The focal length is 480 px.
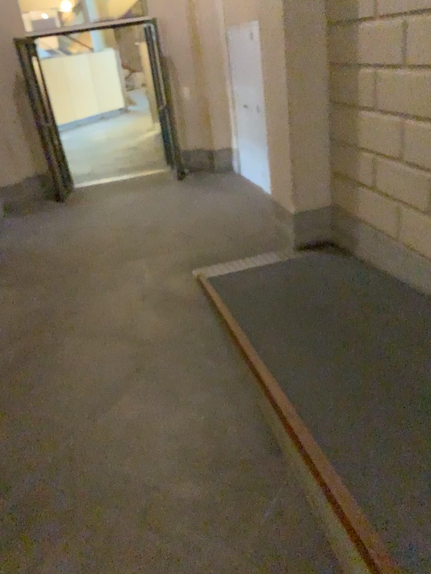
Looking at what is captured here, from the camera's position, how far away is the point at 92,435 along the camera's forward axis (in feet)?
8.33

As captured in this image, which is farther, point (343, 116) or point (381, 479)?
point (343, 116)

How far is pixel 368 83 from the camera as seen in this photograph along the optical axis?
3211 millimetres

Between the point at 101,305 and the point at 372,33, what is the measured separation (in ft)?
8.89

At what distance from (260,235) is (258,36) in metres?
1.75

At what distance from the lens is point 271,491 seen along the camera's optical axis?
208cm

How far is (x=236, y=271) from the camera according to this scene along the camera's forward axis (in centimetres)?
404

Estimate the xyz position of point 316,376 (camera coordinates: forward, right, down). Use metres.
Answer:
(2.42, 0.51, 0.48)

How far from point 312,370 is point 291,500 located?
2.21 feet

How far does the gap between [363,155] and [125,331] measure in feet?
7.01

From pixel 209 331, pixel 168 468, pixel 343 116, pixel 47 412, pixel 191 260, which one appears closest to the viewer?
pixel 168 468

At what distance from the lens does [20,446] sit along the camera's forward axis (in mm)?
2537

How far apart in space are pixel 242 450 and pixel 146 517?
53 centimetres

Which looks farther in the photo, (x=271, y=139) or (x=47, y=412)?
(x=271, y=139)

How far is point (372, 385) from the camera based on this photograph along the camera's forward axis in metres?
2.28

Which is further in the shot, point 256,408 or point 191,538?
point 256,408

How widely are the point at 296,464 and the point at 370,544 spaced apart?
2.16ft

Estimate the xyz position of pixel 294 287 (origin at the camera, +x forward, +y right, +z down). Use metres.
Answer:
(3.56, 0.58, 0.05)

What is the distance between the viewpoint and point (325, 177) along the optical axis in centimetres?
420

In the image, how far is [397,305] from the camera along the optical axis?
3.02 metres

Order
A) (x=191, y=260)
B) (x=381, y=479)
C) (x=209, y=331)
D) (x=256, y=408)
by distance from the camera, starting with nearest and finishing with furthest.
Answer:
(x=381, y=479), (x=256, y=408), (x=209, y=331), (x=191, y=260)

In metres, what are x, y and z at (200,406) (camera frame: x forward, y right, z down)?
(2.64, -0.08, 0.68)

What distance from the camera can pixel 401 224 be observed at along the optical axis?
3.21m
